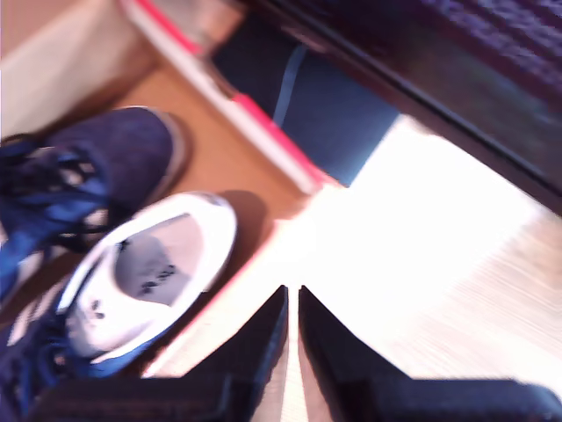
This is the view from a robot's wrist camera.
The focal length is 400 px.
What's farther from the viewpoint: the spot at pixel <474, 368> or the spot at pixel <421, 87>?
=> The spot at pixel <474, 368>
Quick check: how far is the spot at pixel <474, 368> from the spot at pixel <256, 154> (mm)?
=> About 273mm
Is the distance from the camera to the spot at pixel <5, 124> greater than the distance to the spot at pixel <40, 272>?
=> No
